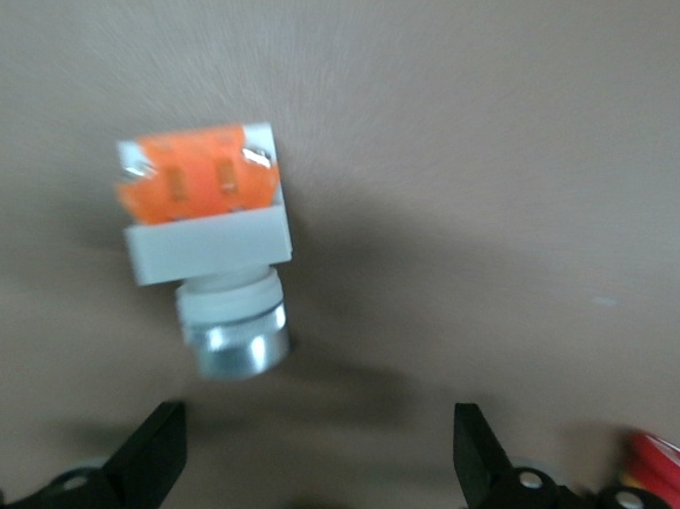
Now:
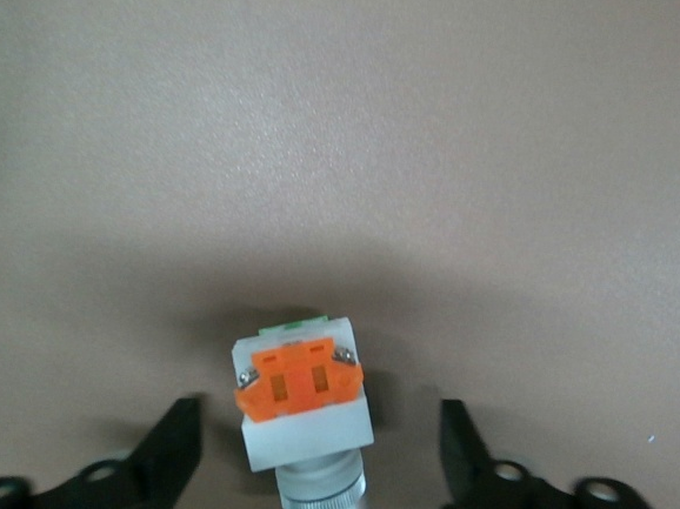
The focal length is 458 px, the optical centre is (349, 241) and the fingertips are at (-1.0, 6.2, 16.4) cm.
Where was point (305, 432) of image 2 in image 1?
[206, 238]
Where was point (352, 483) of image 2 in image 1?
[266, 312]
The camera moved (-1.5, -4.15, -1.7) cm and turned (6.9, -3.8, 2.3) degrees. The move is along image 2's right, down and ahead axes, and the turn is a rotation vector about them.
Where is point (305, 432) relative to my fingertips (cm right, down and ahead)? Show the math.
In image 1: (206, 238)
Lens distortion: small
Without the rotation = (206, 238) rotated by (-6.9, 3.8, -2.3) degrees = (239, 298)
Parallax in y = 298 − 432 = -134 px
Pixels from centre = 298 − 241 = 57 px
Depth = (focal length × move down − pixels from centre × move ahead) / parallax = (458 × (-4.15) − 57 × (-1.7)) / (-134) = (-1900.7 − (-96.9)) / (-134) = -1803.8 / (-134) = 13.5 cm
Right of the camera = (x − centre x) × depth / focal length = (305 − 349) × 13.5 / 458 = -1.3 cm
Down from the camera = (y − centre y) × depth / focal length = (432 − 241) × 13.5 / 458 = 5.6 cm
Offset = (right, down, depth) − fingertips = (-1.3, 5.6, 13.5) − (-1.0, 6.2, 16.4) = (-0.3, -0.6, -2.9) cm
Between the fingers? maybe
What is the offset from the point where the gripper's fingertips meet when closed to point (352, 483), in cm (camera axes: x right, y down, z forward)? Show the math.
In image 1: (266, 312)
Lens distortion: small
Without the rotation = (266, 312) rotated by (-6.9, 3.8, -2.3) degrees = (299, 372)
Parallax in y = 372 − 483 = -111 px
Pixels from centre = 372 − 241 = 131 px
Depth = (focal length × move down − pixels from centre × move ahead) / parallax = (458 × (-4.15) − 131 × (-1.7)) / (-111) = (-1900.7 − (-222.7)) / (-111) = -1678 / (-111) = 15.1 cm
Right of the camera = (x − centre x) × depth / focal length = (352 − 349) × 15.1 / 458 = 0.1 cm
Down from the camera = (y − centre y) × depth / focal length = (483 − 241) × 15.1 / 458 = 8.0 cm
Offset = (right, down, depth) − fingertips = (0.1, 8.0, 15.1) − (-1.0, 6.2, 16.4) = (1.1, 1.8, -1.3) cm
Between the fingers? maybe
